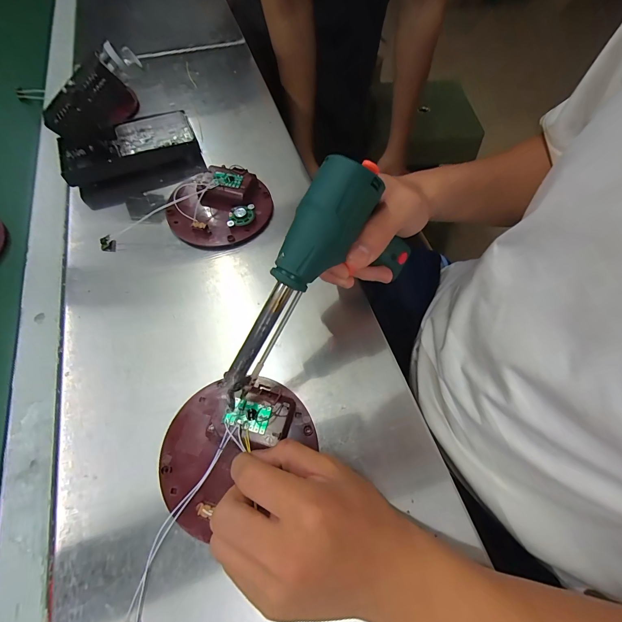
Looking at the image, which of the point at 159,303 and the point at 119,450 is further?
the point at 159,303

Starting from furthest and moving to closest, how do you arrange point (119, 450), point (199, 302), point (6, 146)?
point (6, 146), point (199, 302), point (119, 450)

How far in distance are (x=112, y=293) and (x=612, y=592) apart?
518 mm

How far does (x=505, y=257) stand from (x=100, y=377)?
1.208 ft

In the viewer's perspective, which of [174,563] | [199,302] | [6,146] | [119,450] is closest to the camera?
[174,563]

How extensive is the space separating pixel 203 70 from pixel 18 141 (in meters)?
0.425

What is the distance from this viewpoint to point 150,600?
221mm

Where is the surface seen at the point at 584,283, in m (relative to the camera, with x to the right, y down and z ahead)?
(0.168, -0.017, 0.197)

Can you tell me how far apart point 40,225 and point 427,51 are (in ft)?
2.261

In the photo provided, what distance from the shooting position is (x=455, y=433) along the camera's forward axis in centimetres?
34.3

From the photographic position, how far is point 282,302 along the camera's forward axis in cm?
21.4

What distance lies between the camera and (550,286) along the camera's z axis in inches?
8.68

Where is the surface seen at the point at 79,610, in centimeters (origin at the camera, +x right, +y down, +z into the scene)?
(-15.6, 20.1, 21.6)

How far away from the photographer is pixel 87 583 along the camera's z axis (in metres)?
0.224

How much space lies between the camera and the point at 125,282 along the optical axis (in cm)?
34.5

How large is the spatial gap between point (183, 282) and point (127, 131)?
274mm

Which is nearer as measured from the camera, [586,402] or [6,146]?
[586,402]

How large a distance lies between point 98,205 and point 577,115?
549mm

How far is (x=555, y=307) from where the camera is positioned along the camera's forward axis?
21.3 centimetres

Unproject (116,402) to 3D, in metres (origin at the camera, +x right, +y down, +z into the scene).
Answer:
(-0.169, 0.080, 0.280)

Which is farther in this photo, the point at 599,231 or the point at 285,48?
the point at 285,48

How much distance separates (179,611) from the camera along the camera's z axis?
0.218 m

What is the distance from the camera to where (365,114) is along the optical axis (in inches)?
43.29
